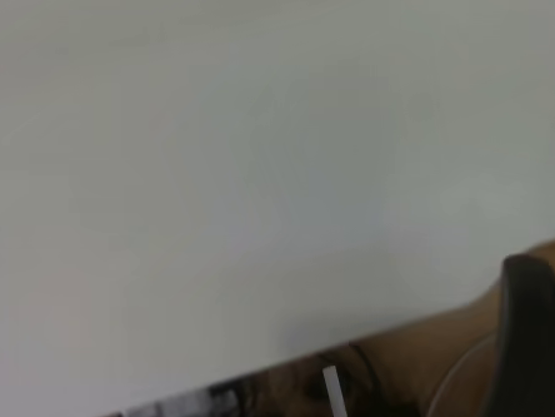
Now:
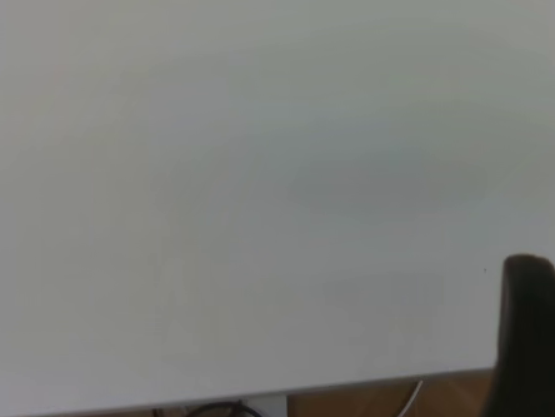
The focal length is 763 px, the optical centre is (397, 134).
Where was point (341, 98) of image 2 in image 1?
[269, 91]
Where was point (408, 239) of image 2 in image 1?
[358, 217]
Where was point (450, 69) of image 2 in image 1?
[366, 41]
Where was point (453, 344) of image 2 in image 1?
[413, 303]
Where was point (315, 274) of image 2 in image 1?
[282, 266]
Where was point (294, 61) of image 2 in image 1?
[215, 61]
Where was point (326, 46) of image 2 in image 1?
[243, 39]
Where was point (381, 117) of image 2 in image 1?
[311, 103]
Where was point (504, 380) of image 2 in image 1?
on the gripper
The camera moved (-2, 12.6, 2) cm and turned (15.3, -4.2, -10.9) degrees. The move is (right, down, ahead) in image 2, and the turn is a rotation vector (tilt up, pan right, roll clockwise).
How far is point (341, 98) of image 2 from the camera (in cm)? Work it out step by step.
Same point in image 1: (269, 91)
Lens distortion: small
With the camera's turn undone = (269, 91) rotated by (-15.3, 4.2, 10.9) degrees = (315, 277)
Parallax in y = 277 − 98 = 179 px
Pixels from centre = 277 − 134 = 143 px
Depth = (focal length × move down − pixels from centre × move ahead) / parallax = (763 × 12.6 − 143 × 2) / 179 = (9613.8 − 286) / 179 = 9327.8 / 179 = 52.1 cm
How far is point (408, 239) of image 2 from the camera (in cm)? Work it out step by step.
Same point in image 1: (358, 217)
Lens distortion: small
With the camera's turn undone = (358, 217) rotated by (-15.3, 4.2, 10.9) degrees = (377, 429)
Parallax in y = 429 − 239 = 190 px
Pixels from centre = 429 − 134 = 295 px
Depth = (focal length × move down − pixels from centre × move ahead) / parallax = (763 × 12.6 − 295 × 2) / 190 = (9613.8 − 590) / 190 = 9023.8 / 190 = 47.5 cm
